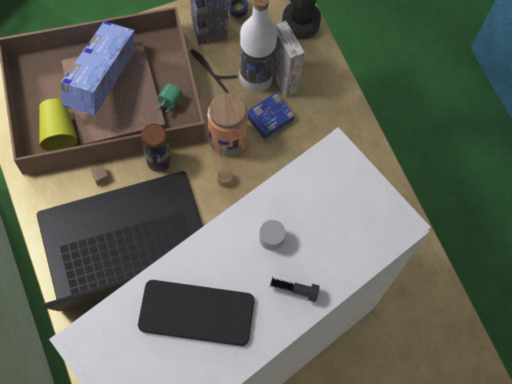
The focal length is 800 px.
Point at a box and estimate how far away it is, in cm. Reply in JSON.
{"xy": [98, 68], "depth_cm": 166.6}
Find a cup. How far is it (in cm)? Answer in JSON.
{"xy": [55, 126], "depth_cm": 167.7}
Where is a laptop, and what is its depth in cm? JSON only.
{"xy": [114, 237], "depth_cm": 166.3}
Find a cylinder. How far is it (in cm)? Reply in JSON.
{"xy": [225, 178], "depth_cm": 170.4}
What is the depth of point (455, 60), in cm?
262.3
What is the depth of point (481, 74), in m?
2.606
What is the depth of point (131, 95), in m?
1.773
